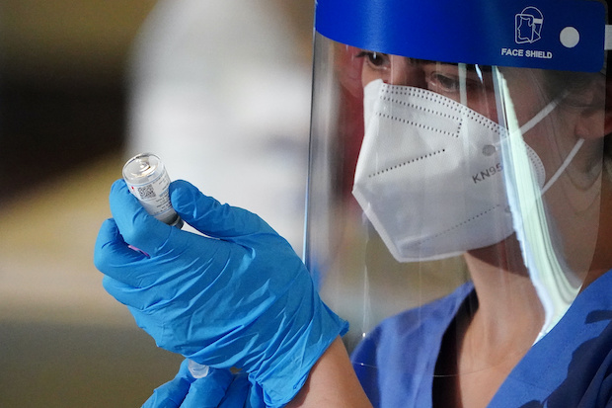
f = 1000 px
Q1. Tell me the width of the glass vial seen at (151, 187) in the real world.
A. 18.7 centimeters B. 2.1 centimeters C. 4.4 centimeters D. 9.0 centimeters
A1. B

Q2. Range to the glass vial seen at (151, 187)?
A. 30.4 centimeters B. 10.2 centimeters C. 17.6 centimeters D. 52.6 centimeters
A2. D

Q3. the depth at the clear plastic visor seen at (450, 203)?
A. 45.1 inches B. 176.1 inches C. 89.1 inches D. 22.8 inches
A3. D

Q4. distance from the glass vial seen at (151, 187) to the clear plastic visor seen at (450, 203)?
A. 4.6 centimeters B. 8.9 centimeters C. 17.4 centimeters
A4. C

